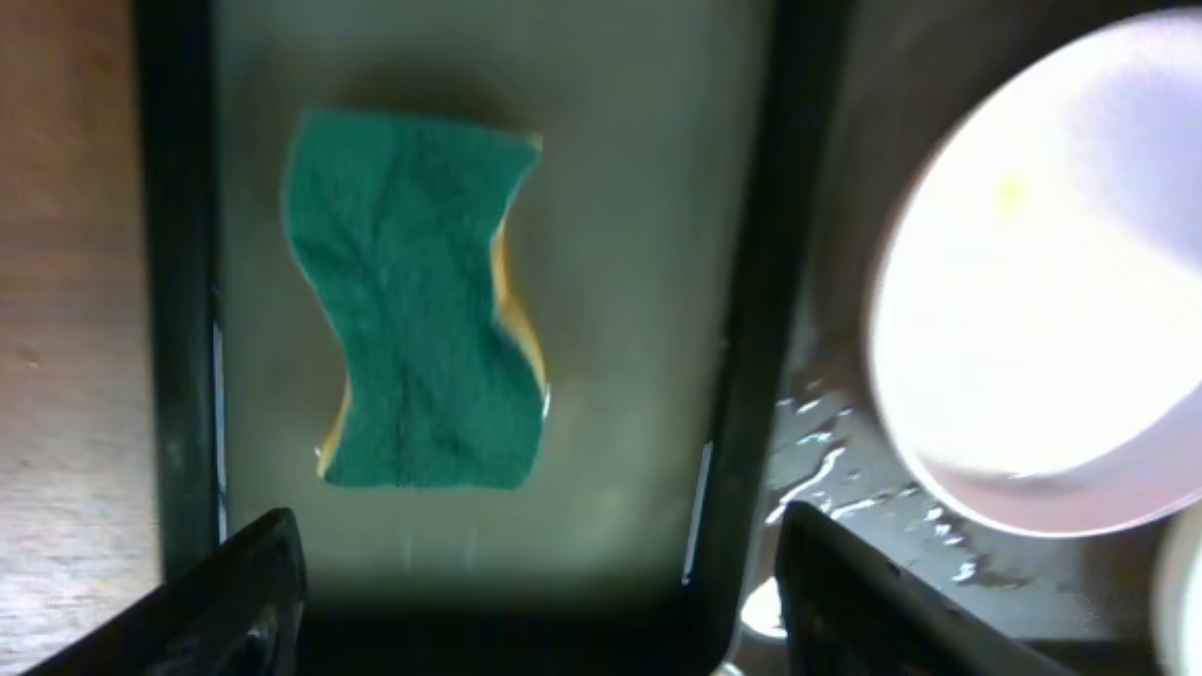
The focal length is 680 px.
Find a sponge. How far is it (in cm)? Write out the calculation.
Pixel: (403, 181)
Opposite edges: (408, 118), (420, 486)
Span in the image = sqrt((420 - 408)^2 + (486 - 118)^2) = 368 px
Real span ≈ 11.3 cm
Distance from the camera = focal length * real span / span in the image = 680 * 11.3 / 368 = 20.9 cm
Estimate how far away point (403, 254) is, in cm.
19.8
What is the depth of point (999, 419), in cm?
26.5
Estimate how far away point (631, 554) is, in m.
0.26
